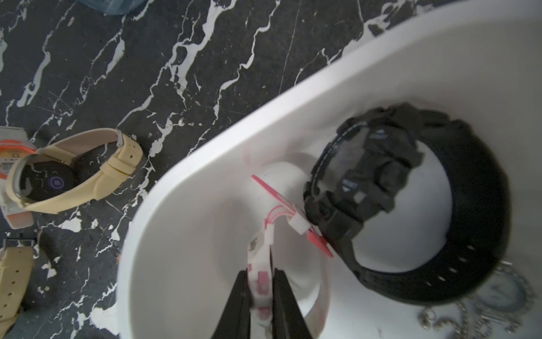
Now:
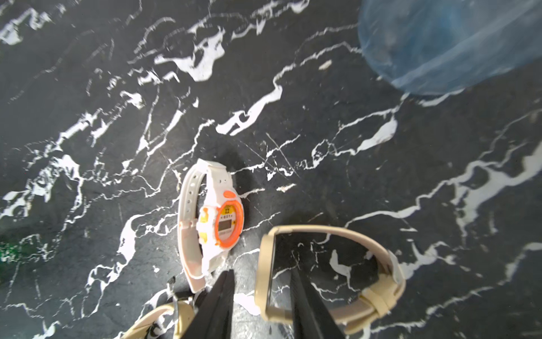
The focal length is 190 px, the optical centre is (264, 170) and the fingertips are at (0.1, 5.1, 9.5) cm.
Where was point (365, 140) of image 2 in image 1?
[109, 64]
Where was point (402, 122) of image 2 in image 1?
[126, 39]
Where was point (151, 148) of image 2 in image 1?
out of view
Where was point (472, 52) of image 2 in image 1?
out of view
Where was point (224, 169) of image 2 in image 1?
[21, 130]
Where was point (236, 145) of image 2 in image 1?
[33, 111]
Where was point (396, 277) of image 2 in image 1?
[118, 143]
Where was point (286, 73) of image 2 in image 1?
[49, 39]
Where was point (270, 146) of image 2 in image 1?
[53, 99]
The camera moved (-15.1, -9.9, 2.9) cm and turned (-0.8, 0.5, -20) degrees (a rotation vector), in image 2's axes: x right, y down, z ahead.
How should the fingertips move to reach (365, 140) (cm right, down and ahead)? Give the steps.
Same point in image 1: (109, 64)
Lens distortion: small
Without the rotation = (109, 64) rotated by (0.8, -0.5, 20) degrees = (152, 12)
Disparity in x = 152 − 365 = -213 px
Pixels from centre = 152 − 264 = -112 px
Depth = (focal length × move right − pixels from centre × move ahead) ÷ disparity = (190 × (-15.1) − (-112) × 2.9) ÷ (-213) = (-2869 − (-324.8)) ÷ (-213) = -2544.2 ÷ (-213) = 11.9 cm
Right of the camera = (x − centre x) × depth ÷ focal length = (365 − 264) × 11.9 ÷ 190 = 6.3 cm
Down from the camera = (y − centre y) × depth ÷ focal length = (140 − 170) × 11.9 ÷ 190 = -1.9 cm
Offset = (right, down, depth) − fingertips = (6.3, -1.9, 11.9) − (0.1, 5.1, 9.5) = (6.2, -7.0, 2.4) cm
If I closed now, would that point be between the fingertips? no
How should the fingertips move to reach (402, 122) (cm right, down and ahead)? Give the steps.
Same point in image 1: (126, 39)
Lens distortion: small
Without the rotation = (126, 39) rotated by (0.8, -0.5, 20) degrees = (177, -6)
Disparity in x = 177 − 402 = -225 px
Pixels from centre = 177 − 264 = -87 px
Depth = (focal length × move right − pixels from centre × move ahead) ÷ disparity = (190 × (-15.1) − (-87) × 2.9) ÷ (-225) = (-2869 − (-252.3)) ÷ (-225) = -2616.7 ÷ (-225) = 11.6 cm
Right of the camera = (x − centre x) × depth ÷ focal length = (402 − 264) × 11.6 ÷ 190 = 8.4 cm
Down from the camera = (y − centre y) × depth ÷ focal length = (122 − 170) × 11.6 ÷ 190 = -2.9 cm
Offset = (right, down, depth) − fingertips = (8.4, -2.9, 11.6) − (0.1, 5.1, 9.5) = (8.3, -8.0, 2.1) cm
If I closed now, would that point be between the fingertips? no
